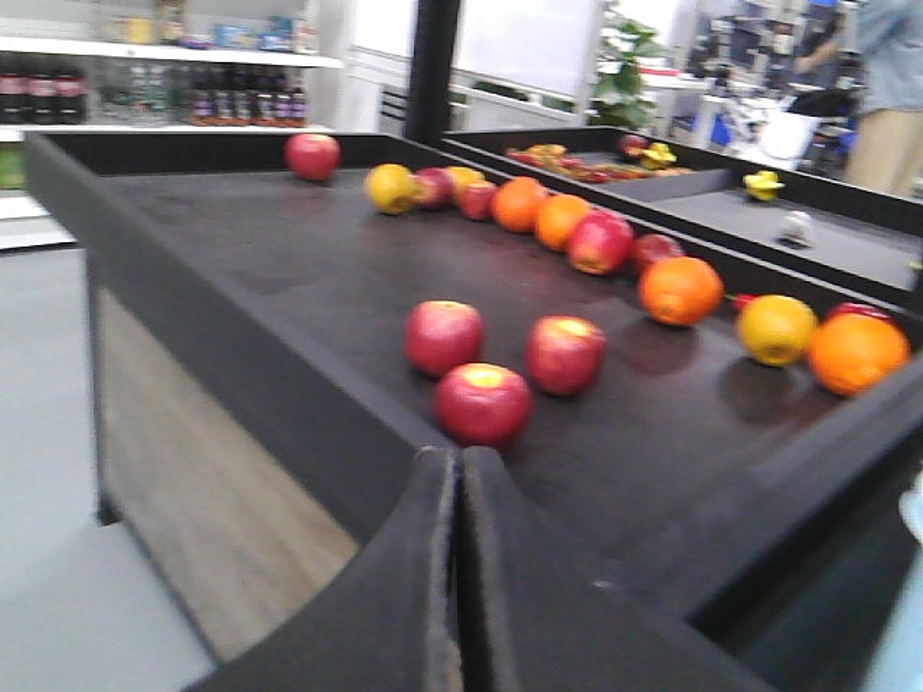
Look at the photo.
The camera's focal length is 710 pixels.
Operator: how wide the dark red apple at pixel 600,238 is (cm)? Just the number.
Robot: 9.1
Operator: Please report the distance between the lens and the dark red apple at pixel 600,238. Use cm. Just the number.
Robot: 106.2
